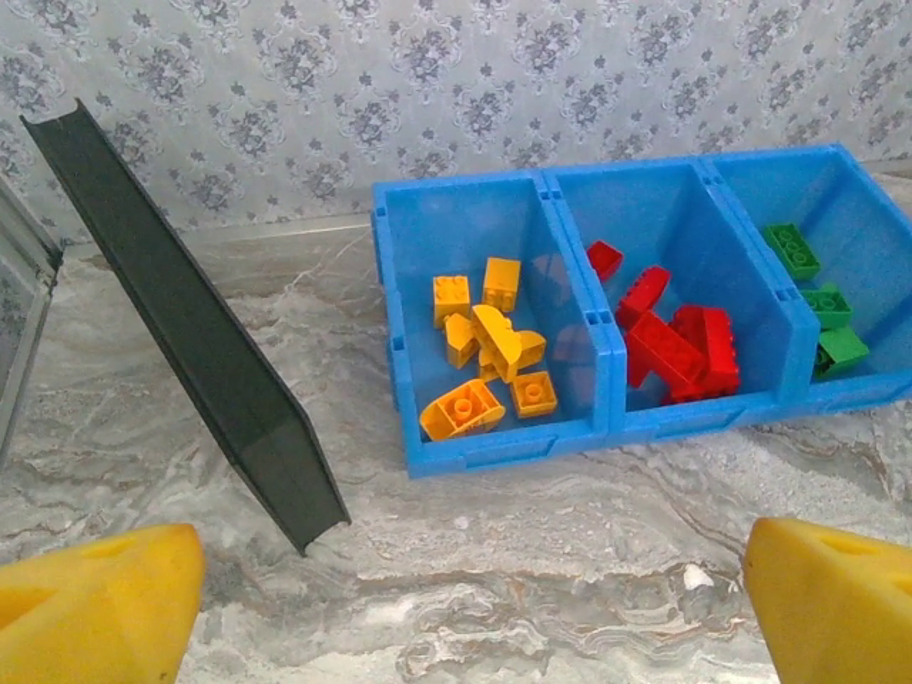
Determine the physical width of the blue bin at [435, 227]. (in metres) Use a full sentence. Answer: For the blue bin at [435, 227], the width is 0.149 m.
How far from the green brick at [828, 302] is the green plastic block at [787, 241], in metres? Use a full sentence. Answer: In the real scene, the green plastic block at [787, 241] and the green brick at [828, 302] are separated by 0.110 m, point to point.
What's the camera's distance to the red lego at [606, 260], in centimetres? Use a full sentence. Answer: Along the camera's viewing axis, the red lego at [606, 260] is 56.4 cm out.
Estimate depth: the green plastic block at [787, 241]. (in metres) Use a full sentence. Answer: The estimated depth of the green plastic block at [787, 241] from the camera is 0.586 m.
